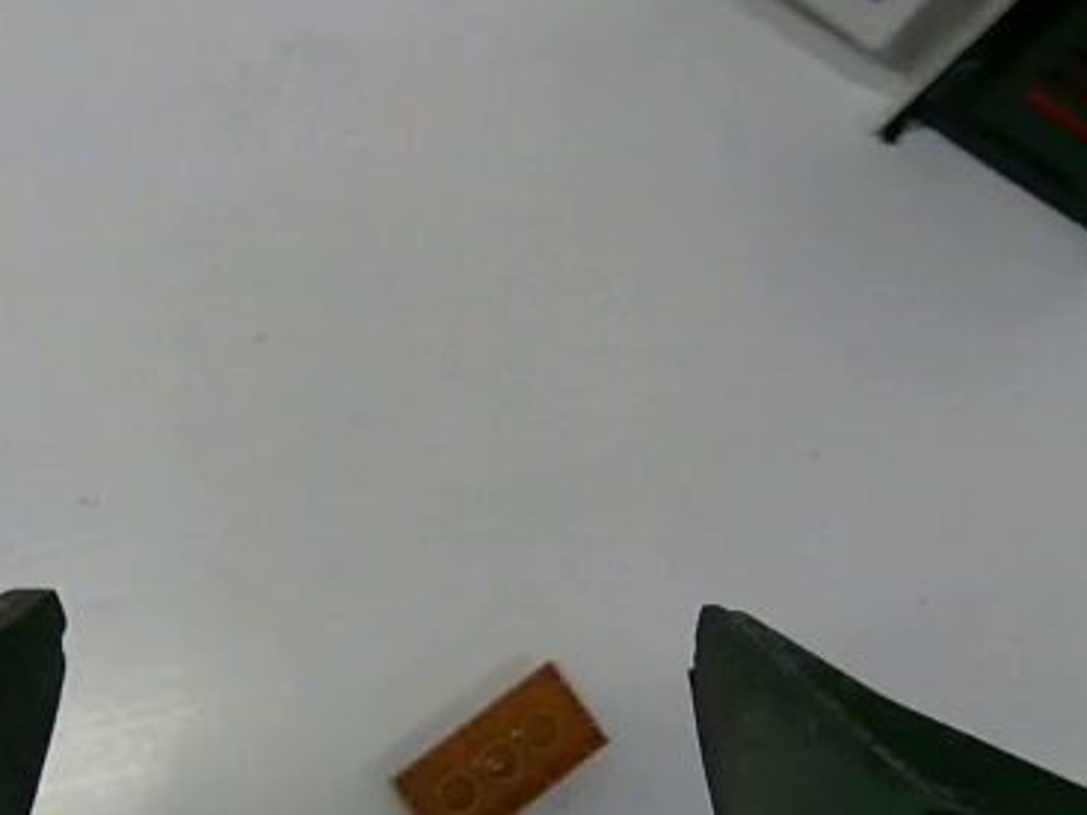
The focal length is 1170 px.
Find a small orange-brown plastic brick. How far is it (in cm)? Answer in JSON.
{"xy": [504, 763], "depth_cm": 36.2}
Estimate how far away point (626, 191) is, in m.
0.425
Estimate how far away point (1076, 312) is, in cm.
44.3
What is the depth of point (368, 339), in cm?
39.4
